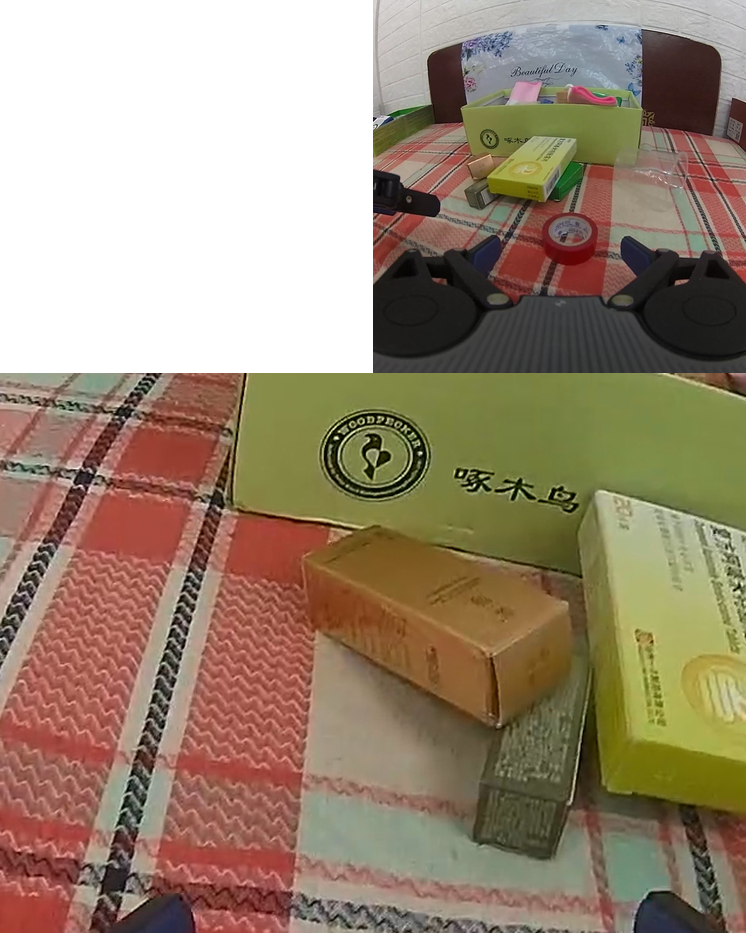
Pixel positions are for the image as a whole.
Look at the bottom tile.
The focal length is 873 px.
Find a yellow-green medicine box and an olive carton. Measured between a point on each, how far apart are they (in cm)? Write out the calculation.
Yellow-green medicine box: pixel (702, 662), depth ~ 24.1 cm
Olive carton: pixel (533, 767), depth ~ 22.0 cm
Gap in the image plane ~ 6.0 cm
Depth gap = 24.1 - 22.0 = 2.1 cm
Total distance = sqrt(gap in the image plane**2 + depth gap**2) = sqrt(6.0**2 + 2.1**2) = 6.4 cm
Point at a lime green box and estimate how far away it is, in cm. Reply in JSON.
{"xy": [544, 463], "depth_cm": 29.3}
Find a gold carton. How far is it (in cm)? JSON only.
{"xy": [439, 621], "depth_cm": 23.1}
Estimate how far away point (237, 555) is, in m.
0.291
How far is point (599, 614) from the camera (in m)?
0.259
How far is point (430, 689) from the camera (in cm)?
24.4
